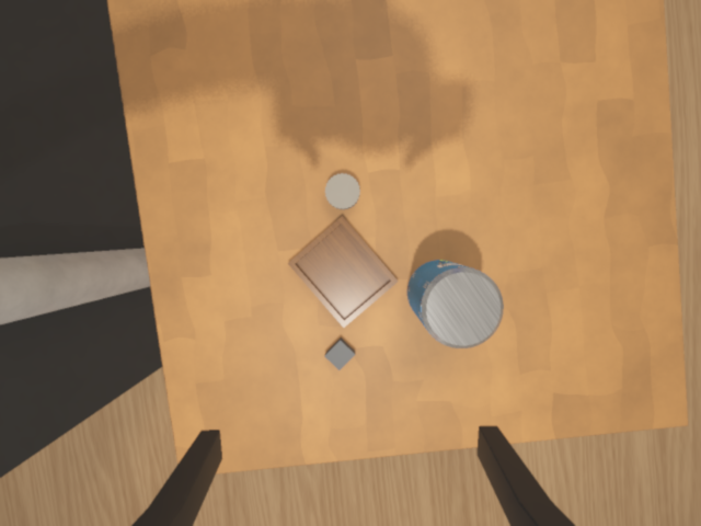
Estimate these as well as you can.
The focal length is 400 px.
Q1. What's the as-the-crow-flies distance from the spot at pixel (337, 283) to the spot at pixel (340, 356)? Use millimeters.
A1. 84 mm.

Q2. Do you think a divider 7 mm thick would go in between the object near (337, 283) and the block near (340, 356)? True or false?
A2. True.

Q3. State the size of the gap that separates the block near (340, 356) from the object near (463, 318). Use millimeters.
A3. 82 mm.

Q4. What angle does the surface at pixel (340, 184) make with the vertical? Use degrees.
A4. 90 deg.

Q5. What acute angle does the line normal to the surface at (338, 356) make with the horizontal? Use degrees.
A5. 90 deg.

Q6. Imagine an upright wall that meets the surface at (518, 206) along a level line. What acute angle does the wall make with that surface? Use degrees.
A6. 90 deg.

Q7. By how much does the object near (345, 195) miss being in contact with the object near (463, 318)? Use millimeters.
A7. 102 mm.

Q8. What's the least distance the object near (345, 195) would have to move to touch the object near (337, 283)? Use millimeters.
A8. 7 mm.

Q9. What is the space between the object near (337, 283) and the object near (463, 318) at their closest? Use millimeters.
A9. 12 mm.

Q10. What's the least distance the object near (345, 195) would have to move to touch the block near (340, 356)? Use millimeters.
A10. 148 mm.

